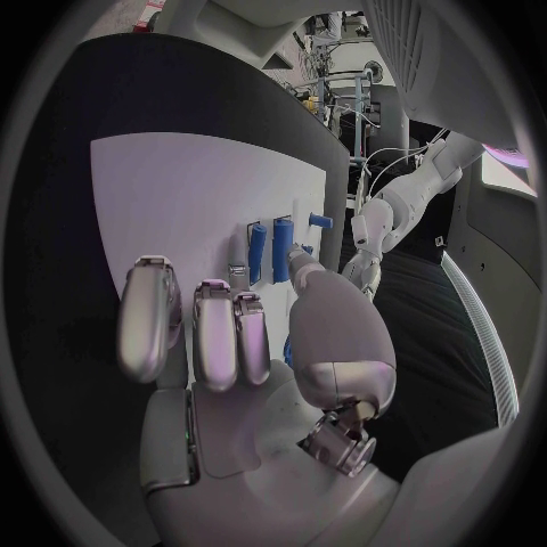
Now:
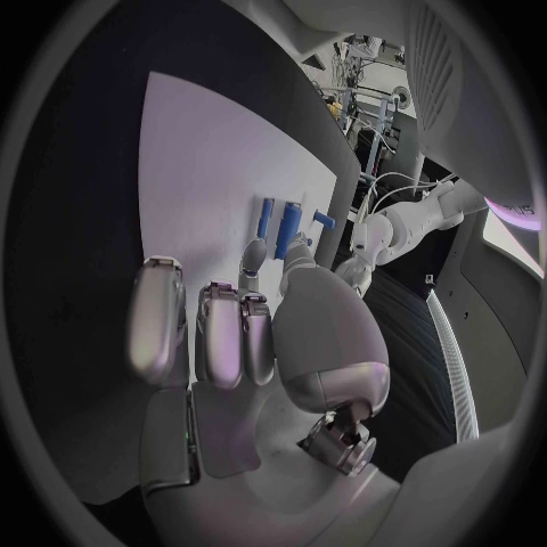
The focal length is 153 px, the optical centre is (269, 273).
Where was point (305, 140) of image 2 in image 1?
[284, 146]
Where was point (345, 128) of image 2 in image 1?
[326, 118]
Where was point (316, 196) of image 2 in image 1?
[307, 199]
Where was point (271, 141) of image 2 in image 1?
[246, 161]
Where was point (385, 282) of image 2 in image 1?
[398, 259]
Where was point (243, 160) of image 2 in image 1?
[217, 192]
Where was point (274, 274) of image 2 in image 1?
[278, 297]
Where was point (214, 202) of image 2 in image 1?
[196, 247]
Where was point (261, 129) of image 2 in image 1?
[231, 152]
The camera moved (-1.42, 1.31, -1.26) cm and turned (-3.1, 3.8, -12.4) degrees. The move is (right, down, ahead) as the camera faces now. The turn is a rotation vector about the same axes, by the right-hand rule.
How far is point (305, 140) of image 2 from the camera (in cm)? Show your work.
In image 1: (284, 146)
Lens distortion: too large to triangulate
Estimated depth ≈ 18.9 cm
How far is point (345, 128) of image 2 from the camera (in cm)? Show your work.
In image 1: (326, 118)
Lens distortion: too large to triangulate
Estimated depth ≈ 107.7 cm
